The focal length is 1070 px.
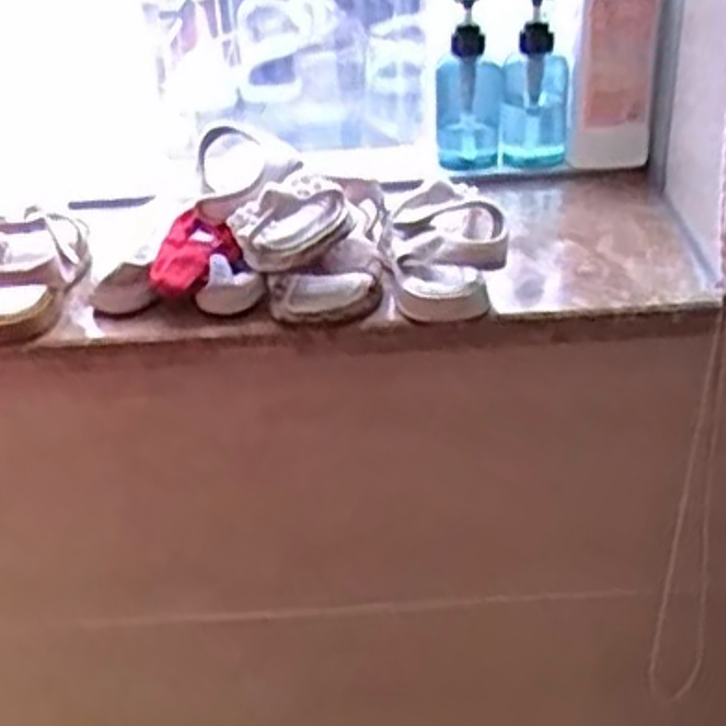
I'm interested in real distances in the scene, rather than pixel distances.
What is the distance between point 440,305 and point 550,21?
240 millimetres

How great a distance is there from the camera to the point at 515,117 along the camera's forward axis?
91.2 centimetres

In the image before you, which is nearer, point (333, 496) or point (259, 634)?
point (333, 496)

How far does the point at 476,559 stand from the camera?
0.956 metres

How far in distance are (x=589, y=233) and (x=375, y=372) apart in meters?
0.210

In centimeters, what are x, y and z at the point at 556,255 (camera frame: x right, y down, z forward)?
(14.9, -8.3, 83.4)

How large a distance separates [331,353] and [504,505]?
9.87 inches

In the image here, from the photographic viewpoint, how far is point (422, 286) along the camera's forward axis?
755 millimetres

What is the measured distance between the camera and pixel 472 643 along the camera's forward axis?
40.09 inches

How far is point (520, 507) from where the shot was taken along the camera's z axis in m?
0.934

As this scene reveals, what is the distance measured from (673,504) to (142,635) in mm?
478

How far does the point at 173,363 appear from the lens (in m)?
0.760

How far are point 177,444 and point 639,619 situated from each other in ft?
1.504

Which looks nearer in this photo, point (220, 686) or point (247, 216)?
point (247, 216)

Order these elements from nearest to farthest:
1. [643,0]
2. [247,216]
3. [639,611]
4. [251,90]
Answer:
[247,216] < [643,0] < [639,611] < [251,90]

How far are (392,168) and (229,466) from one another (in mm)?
323

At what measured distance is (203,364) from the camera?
0.767 metres

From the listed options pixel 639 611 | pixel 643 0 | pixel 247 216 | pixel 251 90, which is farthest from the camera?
pixel 251 90

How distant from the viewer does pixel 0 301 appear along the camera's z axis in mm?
773

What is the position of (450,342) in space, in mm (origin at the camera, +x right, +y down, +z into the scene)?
(64, -15, 784)

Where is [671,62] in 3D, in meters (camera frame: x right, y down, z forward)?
(0.182, -0.178, 0.645)

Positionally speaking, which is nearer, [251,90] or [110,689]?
[110,689]

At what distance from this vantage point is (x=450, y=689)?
105.6 cm
